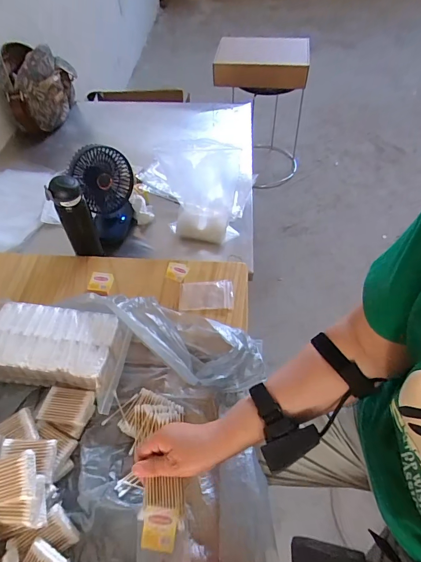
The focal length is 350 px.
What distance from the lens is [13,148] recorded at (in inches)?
46.45

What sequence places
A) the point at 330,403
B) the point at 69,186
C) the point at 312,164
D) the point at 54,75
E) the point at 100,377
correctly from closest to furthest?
1. the point at 330,403
2. the point at 100,377
3. the point at 69,186
4. the point at 54,75
5. the point at 312,164

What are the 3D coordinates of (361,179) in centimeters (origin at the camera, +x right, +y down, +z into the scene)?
(76.9, -51.3, 182.7)

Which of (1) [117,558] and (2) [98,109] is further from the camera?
(2) [98,109]

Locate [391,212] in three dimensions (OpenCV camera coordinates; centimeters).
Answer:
(86.1, -32.5, 169.9)

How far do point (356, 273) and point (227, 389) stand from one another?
1.128 meters

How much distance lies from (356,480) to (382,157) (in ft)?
5.941

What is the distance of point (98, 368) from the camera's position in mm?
547

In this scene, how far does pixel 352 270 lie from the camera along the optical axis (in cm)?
150.7

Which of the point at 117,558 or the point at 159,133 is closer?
the point at 117,558

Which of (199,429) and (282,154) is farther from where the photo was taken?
(282,154)

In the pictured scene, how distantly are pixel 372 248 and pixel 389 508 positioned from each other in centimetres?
134.6

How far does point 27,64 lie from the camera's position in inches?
45.45

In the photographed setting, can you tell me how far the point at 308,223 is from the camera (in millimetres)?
1664

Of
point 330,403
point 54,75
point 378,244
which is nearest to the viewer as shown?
point 330,403

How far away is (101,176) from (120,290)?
0.275m

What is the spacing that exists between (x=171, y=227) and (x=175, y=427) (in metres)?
0.575

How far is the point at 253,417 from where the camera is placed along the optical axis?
43.3 cm

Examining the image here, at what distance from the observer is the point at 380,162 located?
1886 millimetres

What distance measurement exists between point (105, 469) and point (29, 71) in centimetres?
122.8

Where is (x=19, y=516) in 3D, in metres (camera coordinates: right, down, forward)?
(-0.241, 0.297, 0.433)

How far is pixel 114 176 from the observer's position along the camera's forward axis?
0.861 m

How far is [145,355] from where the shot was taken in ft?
2.085
